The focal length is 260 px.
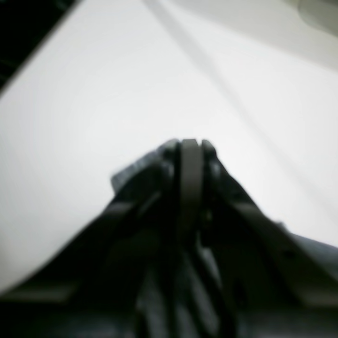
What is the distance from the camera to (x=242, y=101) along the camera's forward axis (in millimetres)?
291

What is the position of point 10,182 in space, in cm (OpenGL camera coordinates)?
(-14.6, -1.3, -24.3)

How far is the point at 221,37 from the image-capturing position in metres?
0.33

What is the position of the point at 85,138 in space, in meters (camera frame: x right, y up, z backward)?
(-0.084, 0.031, -0.263)

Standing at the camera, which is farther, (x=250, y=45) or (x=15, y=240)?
(x=250, y=45)

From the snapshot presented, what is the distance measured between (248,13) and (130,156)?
0.893ft

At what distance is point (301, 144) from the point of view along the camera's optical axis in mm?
271

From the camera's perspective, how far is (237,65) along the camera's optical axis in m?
0.31

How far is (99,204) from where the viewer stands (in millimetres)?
237

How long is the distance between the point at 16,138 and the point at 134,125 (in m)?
0.12

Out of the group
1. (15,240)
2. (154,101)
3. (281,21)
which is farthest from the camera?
(281,21)

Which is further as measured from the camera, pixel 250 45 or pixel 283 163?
pixel 250 45

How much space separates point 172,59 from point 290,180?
0.20m

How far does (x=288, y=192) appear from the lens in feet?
0.81

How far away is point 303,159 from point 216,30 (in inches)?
8.06

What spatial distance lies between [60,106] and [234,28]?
0.25 metres

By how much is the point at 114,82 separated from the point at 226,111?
0.13 m

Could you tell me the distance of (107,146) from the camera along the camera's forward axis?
0.26 metres

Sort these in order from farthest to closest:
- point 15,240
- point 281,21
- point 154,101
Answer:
point 281,21, point 154,101, point 15,240

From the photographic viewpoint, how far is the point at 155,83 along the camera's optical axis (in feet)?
0.97

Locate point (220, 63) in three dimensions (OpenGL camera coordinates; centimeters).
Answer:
(6.5, 13.1, -31.3)

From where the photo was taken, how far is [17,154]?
255mm
